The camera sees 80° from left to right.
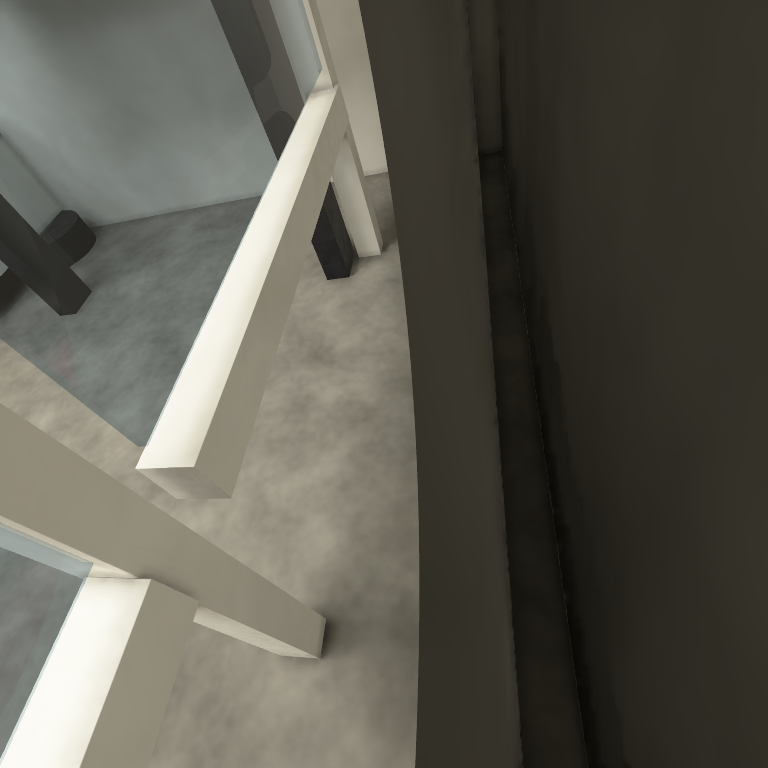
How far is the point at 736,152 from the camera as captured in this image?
24.9 cm

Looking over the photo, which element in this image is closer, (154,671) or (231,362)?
(154,671)

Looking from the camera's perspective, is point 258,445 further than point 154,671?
Yes

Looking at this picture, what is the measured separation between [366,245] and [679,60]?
81.89 inches

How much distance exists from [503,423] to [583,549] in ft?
2.443

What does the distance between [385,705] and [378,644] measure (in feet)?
0.453

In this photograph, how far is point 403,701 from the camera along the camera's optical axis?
1.154m

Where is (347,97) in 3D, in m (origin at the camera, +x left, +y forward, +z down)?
(0.204, 2.555, -1.604)

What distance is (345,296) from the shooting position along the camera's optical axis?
7.242 feet

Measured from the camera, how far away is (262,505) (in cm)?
160.0

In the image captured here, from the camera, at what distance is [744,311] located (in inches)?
9.96

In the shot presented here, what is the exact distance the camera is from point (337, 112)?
5.626 ft

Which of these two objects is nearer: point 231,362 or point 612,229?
point 612,229

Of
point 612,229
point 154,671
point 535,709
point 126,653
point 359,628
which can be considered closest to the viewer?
point 612,229

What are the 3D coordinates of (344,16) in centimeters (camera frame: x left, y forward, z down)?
(19.6, 226.6, -182.5)

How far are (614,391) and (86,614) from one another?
77.6cm

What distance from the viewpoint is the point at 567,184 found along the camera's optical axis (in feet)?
2.442

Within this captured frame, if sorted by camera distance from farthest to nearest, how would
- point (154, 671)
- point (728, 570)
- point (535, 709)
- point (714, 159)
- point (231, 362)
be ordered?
point (535, 709) → point (231, 362) → point (154, 671) → point (728, 570) → point (714, 159)

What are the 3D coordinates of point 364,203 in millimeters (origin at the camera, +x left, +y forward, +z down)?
(91, 2129, -842)

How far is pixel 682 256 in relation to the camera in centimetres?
32.8

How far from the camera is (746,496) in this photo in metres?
0.265

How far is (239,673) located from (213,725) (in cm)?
12.7

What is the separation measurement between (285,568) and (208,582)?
664mm
